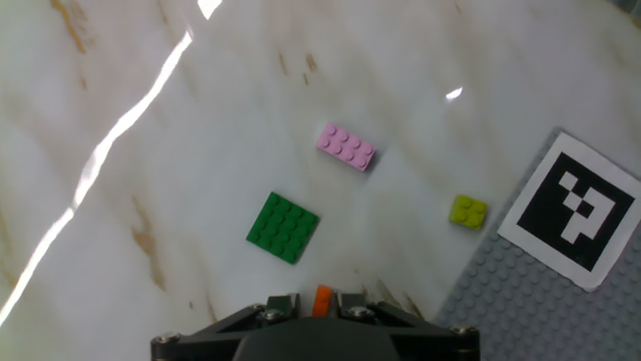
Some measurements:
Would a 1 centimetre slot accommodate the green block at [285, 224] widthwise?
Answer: No
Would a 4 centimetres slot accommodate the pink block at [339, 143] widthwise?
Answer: Yes
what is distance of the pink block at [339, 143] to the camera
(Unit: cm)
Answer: 25.9
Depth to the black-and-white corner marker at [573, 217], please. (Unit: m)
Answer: 0.262
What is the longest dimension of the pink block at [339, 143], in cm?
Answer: 3.1
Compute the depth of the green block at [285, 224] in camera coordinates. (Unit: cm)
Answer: 26.1
